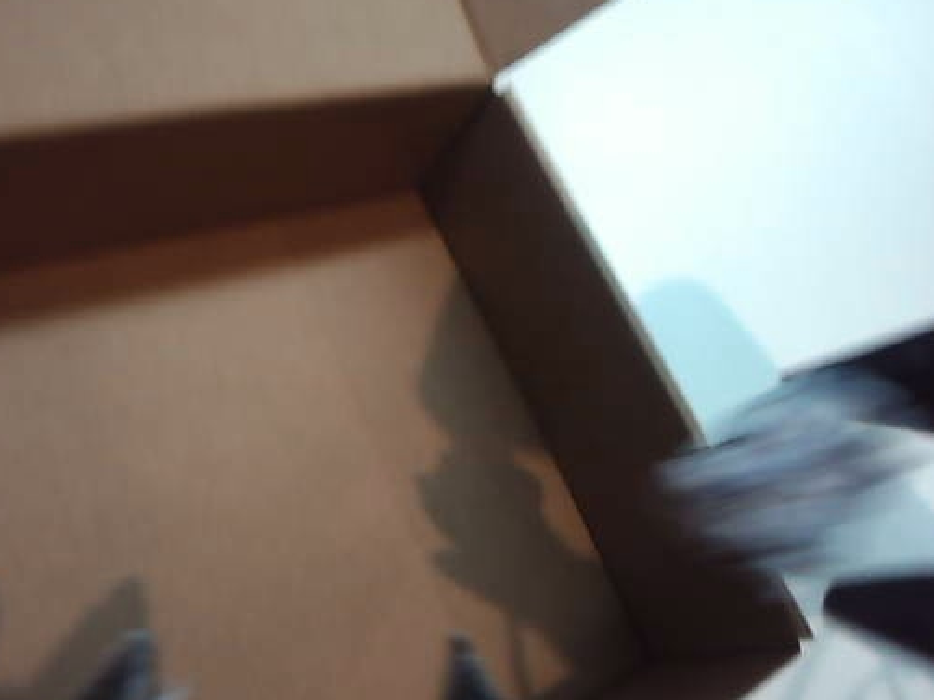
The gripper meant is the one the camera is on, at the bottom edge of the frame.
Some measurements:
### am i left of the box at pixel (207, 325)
No.

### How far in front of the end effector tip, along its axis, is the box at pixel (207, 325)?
6 inches.

